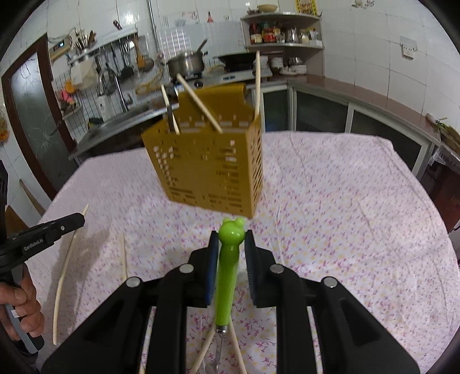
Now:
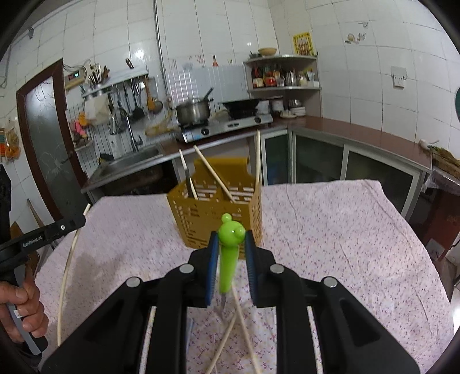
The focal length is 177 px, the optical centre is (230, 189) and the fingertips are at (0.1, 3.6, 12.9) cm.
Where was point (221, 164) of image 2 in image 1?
[211, 94]
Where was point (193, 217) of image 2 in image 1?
[174, 159]
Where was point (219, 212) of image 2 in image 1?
[206, 149]
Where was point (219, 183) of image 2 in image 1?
[208, 117]
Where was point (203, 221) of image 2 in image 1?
[187, 164]
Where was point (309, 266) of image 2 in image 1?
[323, 226]
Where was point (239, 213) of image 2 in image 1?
[232, 146]
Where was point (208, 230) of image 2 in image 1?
[192, 176]
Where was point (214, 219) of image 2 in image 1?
[201, 160]
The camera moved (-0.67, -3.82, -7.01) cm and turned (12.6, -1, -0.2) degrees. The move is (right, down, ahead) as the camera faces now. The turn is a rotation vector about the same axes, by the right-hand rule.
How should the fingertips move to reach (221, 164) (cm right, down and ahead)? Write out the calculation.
Same point in image 1: (211, 94)
Lens distortion: too large to triangulate
Depth ≈ 31.7 cm
Right of the camera = (x - centre x) · depth / focal length = (221 - 230) · 31.7 / 177 = -1.6 cm
Down from the camera = (y - centre y) · depth / focal length = (164 - 189) · 31.7 / 177 = -4.5 cm
Offset = (right, down, depth) - fingertips = (-1.6, -4.5, 31.7) - (0.1, 3.6, 12.9) = (-1.7, -8.1, 18.8) cm
If I closed now, would that point be between the fingertips? no
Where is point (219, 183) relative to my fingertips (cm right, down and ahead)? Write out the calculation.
Same point in image 1: (208, 117)
Lens distortion: too large to triangulate
Depth ≈ 33.0 cm
Right of the camera = (x - centre x) · depth / focal length = (219 - 230) · 33.0 / 177 = -2.1 cm
Down from the camera = (y - centre y) · depth / focal length = (183 - 189) · 33.0 / 177 = -1.1 cm
Offset = (right, down, depth) - fingertips = (-2.1, -1.1, 33.0) - (0.1, 3.6, 12.9) = (-2.2, -4.7, 20.1) cm
If I closed now, would that point be between the fingertips? no
